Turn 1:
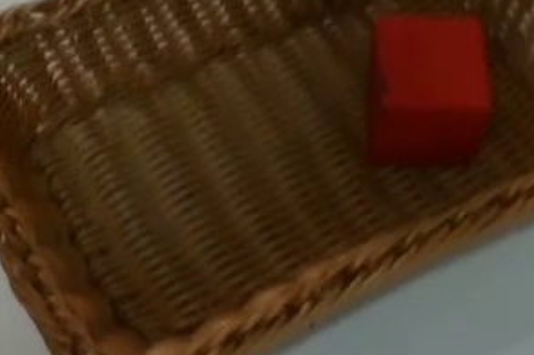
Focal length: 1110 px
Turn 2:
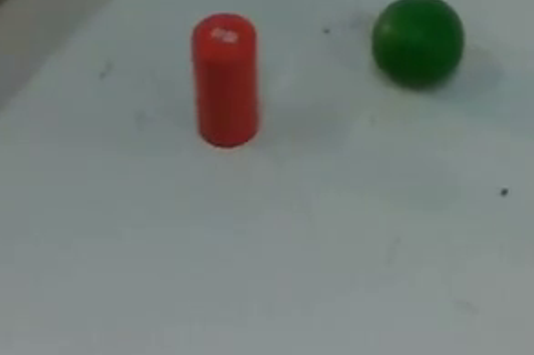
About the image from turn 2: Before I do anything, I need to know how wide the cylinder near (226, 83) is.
3 cm.
